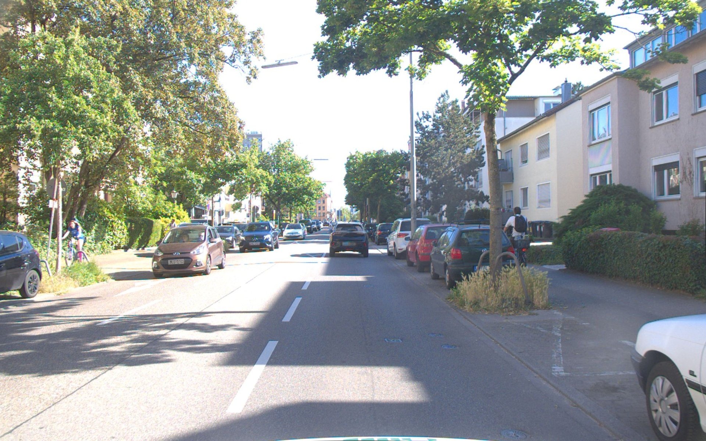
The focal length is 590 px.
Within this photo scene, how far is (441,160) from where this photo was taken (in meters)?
44.4

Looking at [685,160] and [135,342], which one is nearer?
[135,342]

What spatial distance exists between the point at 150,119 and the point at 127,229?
1015cm

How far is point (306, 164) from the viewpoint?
7495cm

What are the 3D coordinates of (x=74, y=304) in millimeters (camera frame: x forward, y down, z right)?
(12358, 1733, -5911)

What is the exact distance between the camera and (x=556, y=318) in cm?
949

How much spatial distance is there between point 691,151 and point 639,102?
4686 millimetres

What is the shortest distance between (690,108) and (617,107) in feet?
14.1

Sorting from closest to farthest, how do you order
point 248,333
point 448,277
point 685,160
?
point 248,333
point 448,277
point 685,160

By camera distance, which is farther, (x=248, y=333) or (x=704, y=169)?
(x=704, y=169)

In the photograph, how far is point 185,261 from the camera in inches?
705

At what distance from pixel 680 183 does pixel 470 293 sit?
56.3 feet

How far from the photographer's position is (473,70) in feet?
34.1

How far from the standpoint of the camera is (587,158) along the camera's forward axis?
30837 mm

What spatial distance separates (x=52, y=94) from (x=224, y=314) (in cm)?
844

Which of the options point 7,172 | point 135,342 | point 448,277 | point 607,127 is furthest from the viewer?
point 607,127

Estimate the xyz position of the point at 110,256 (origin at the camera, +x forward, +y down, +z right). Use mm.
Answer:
(28356, 1811, -11851)

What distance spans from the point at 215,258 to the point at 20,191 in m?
17.8

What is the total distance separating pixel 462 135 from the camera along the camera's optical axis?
4618 cm

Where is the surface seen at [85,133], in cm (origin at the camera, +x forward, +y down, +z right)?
(1501, -200, -692)

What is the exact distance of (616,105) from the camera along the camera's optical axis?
90.3 feet

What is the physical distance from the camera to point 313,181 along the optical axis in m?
73.7

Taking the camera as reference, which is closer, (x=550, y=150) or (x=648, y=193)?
(x=648, y=193)
